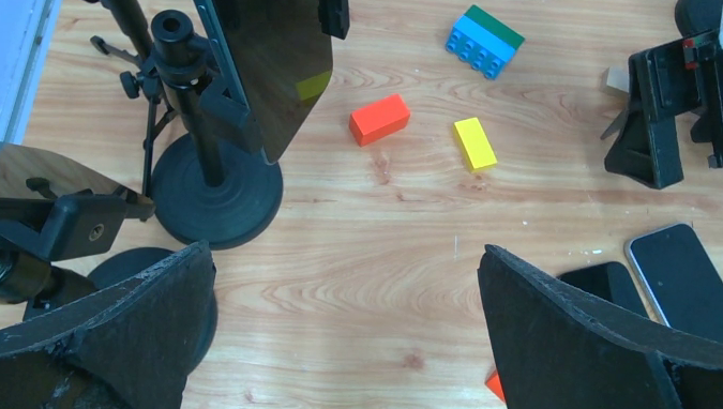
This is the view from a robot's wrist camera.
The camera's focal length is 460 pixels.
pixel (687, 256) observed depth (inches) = 16.6
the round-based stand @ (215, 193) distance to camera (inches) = 15.1
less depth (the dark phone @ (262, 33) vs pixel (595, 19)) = dark phone @ (262, 33)
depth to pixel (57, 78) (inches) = 16.6
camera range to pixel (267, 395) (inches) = 13.9
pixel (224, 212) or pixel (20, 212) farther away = pixel (224, 212)
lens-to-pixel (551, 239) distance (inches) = 16.7
